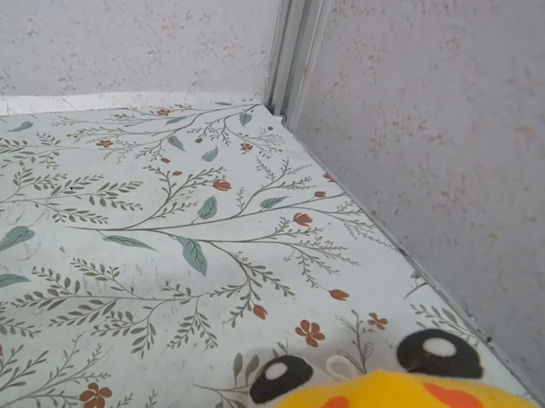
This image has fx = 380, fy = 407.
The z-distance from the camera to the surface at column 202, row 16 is 46.3 cm.
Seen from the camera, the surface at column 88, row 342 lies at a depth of 19.1 cm.
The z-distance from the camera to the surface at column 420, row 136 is 35.0 cm.
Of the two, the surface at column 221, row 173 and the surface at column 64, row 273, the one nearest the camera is the surface at column 64, row 273.
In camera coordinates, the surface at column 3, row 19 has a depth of 36.5 cm.
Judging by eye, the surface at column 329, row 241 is 31.7 cm from the camera.
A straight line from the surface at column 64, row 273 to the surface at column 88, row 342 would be 5.7 cm long.
